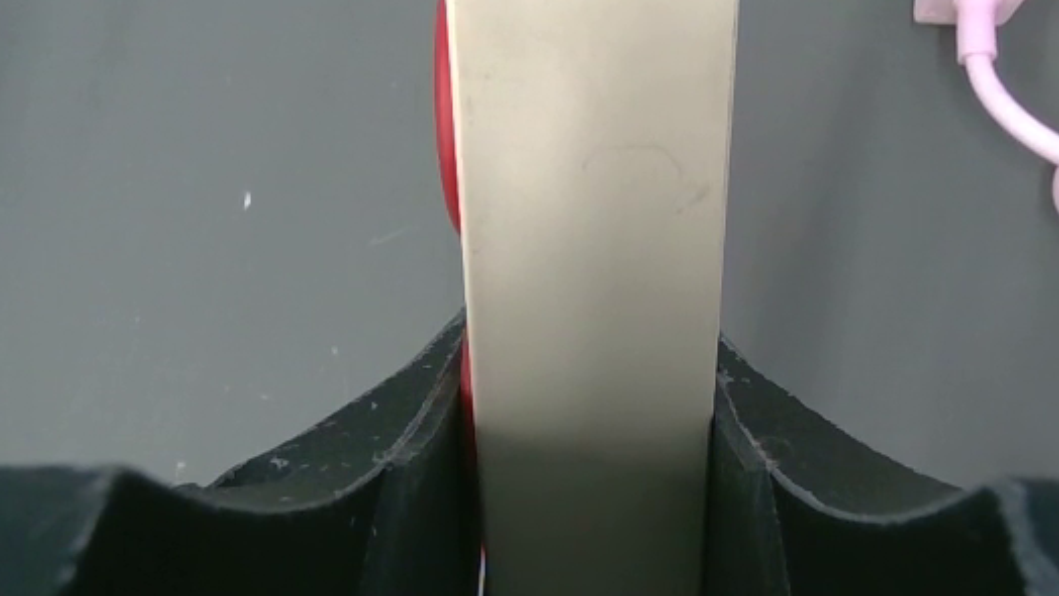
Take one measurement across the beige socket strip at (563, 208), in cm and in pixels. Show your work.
Physical size ≈ 2.9 cm
Edge pixels: (463, 208), (724, 208)
Size in pixels = 724 - 463 = 261 px
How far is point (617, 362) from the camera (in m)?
0.093
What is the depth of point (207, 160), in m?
0.337
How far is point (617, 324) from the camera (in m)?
0.092
